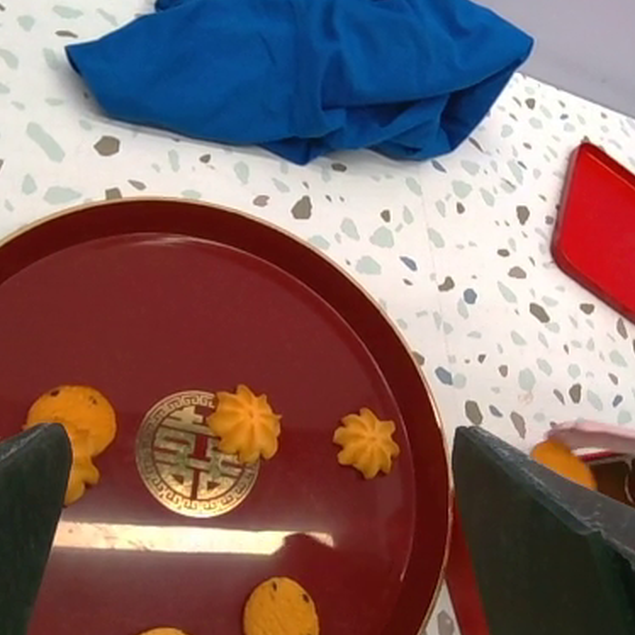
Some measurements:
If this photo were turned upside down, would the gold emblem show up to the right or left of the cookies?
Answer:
Right.
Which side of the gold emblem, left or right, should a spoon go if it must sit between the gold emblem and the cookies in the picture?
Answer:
Right.
